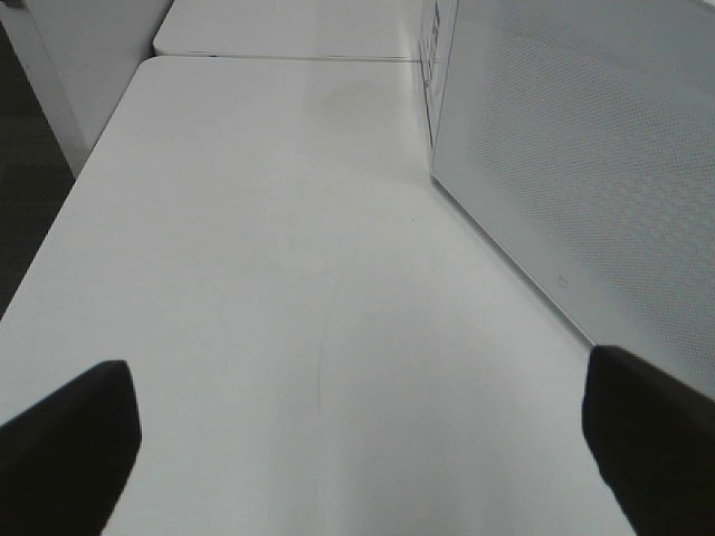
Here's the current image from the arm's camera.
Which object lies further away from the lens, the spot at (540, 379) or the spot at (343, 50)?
The spot at (343, 50) is farther.
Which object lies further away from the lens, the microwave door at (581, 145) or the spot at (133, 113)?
The spot at (133, 113) is farther.
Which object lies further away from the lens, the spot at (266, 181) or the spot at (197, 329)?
The spot at (266, 181) is farther.
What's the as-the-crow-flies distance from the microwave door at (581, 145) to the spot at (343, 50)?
Looks like 44 centimetres.
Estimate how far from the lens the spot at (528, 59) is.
Approximately 38 centimetres.
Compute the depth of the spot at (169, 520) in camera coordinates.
Depth: 34 centimetres.
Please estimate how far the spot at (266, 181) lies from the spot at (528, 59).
Best guess: 28 centimetres.
